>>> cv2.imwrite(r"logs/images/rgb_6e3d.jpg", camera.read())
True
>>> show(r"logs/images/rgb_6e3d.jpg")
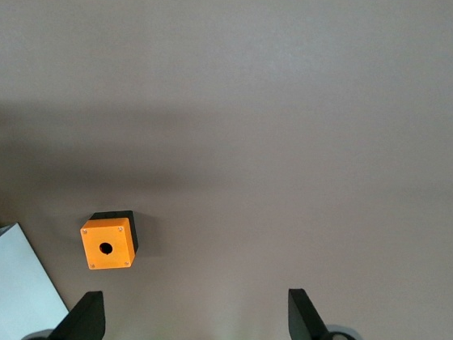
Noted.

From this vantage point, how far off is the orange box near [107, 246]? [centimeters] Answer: ~51.7cm
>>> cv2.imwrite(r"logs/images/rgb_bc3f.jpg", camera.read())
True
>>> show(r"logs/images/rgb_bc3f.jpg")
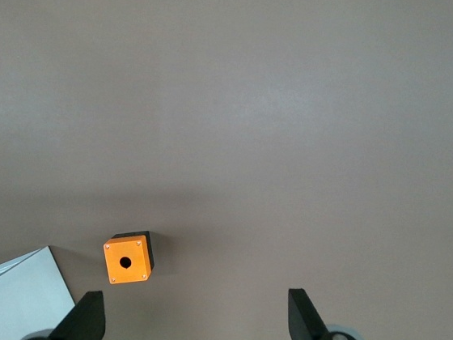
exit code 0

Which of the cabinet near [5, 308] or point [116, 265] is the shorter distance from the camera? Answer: the cabinet near [5, 308]
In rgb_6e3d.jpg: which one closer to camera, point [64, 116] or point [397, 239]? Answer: point [64, 116]
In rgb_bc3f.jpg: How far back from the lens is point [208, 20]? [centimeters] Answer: ~58.2cm
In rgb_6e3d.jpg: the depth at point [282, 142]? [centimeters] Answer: ~53.1cm
